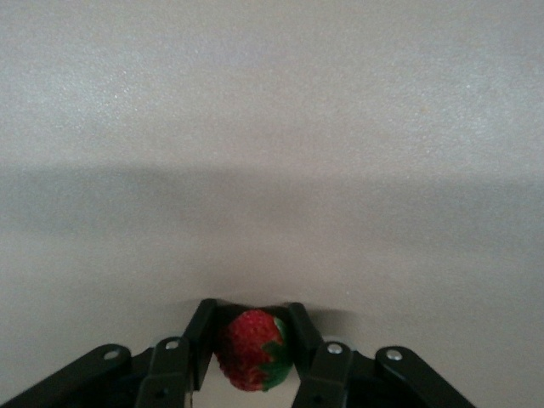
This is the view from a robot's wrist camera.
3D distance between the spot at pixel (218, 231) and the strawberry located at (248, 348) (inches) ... 2
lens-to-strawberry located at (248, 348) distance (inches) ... 5
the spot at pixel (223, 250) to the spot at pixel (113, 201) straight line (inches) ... 2
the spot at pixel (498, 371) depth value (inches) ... 6
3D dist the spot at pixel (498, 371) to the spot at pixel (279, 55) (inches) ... 7
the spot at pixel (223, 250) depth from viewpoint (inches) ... 6
